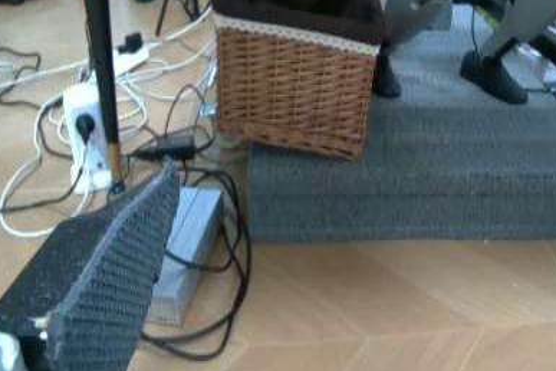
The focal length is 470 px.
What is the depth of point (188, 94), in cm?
141.1
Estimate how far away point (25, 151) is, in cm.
114.1
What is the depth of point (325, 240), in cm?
93.7
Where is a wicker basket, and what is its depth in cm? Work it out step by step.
Pixel: (295, 85)
Opposite edges: (219, 74), (369, 102)
Span in the image = sqrt((369 - 219)^2 + (102 - 74)^2) = 153 px
Real span: about 28.5 cm
Depth = focal length * real span / span in the image = 470 * 28.5 / 153 = 87.5 cm
